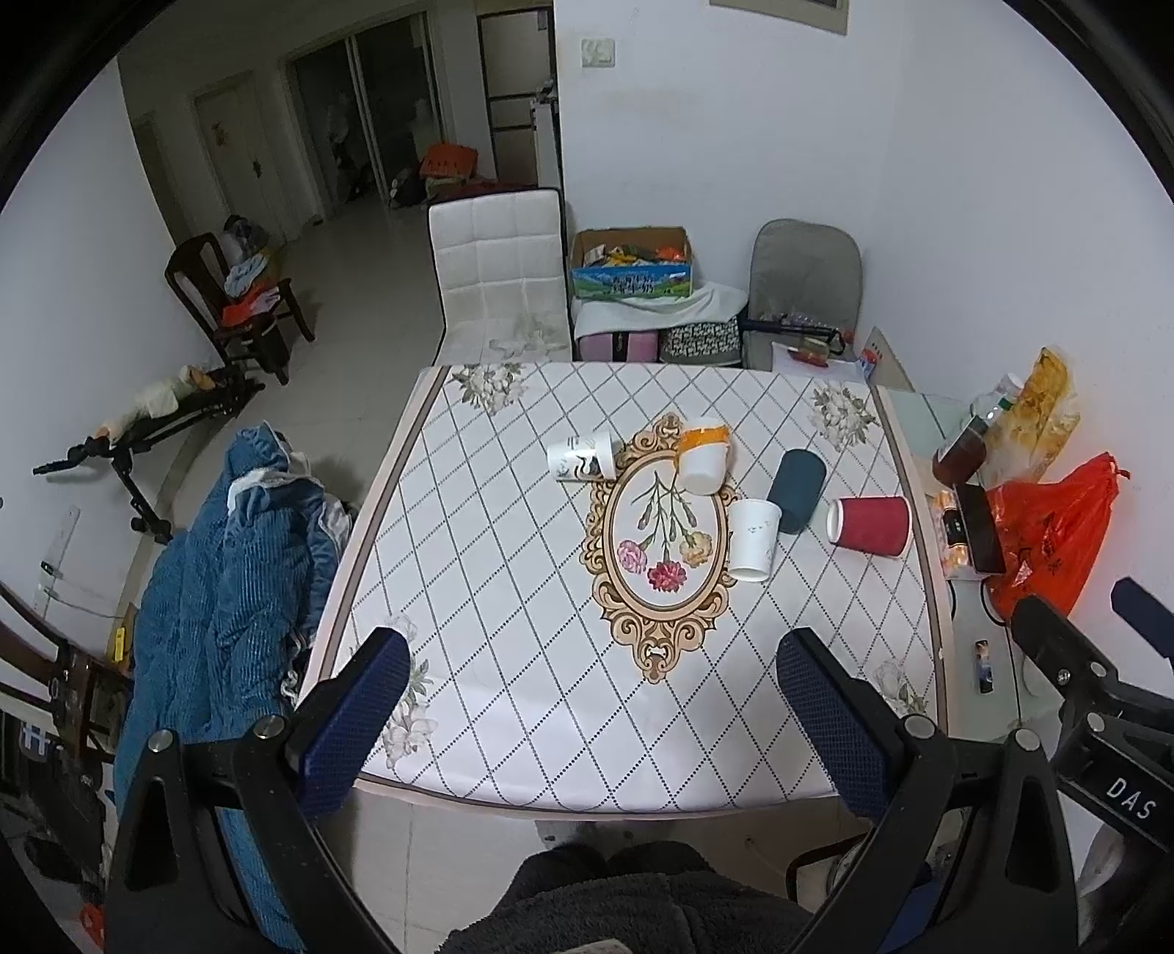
Suppose a calibration error shifted a marker from the dark teal cup at (798, 479) to the white printed cup at (582, 457). In which direction is the shift, left or right?
left
Reading the objects left to right like words in a sentence, does the white printed cup at (582, 457) come after or before the red cup at (870, 523)?
before
